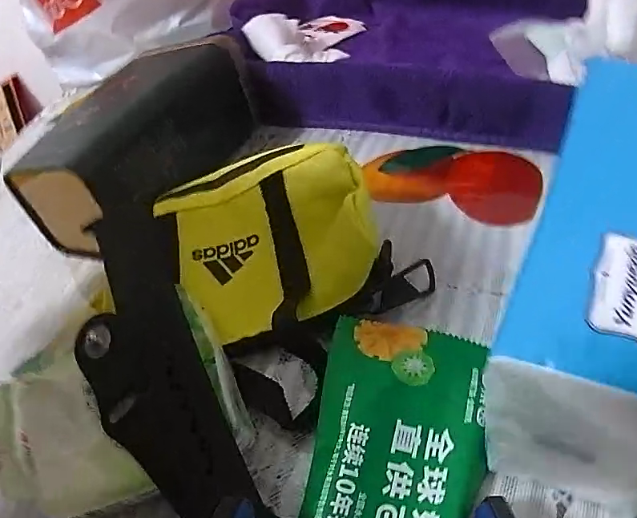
### please estimate depth for the pale green soft pack @ (57, 445)
(A) 6.4 cm
(B) 13.1 cm
(B)

### Point (275, 203) — depth?
(A) 28.6 cm
(B) 44.6 cm
(C) 11.7 cm
(D) 18.3 cm
(D)

### In three-dimensional space, how far apart are the pale green soft pack @ (57, 445) and point (167, 308)?
(A) 5.6 cm
(B) 3.3 cm
(A)

### Need depth of point (167, 308) from the camera.
(A) 14.3 cm
(B) 30.8 cm
(A)

### Looking at this photo, what's the depth of point (397, 371)?
(A) 9.8 cm
(B) 13.9 cm
(C) 19.6 cm
(D) 7.0 cm
(B)

### I'd like the distance from the camera to point (352, 515).
(A) 11.2 cm
(B) 17.8 cm
(A)

### How much distance separates the camera from point (167, 296)?
(A) 1.4 cm
(B) 6.6 cm
(C) 3.0 cm
(D) 14.4 cm
(D)

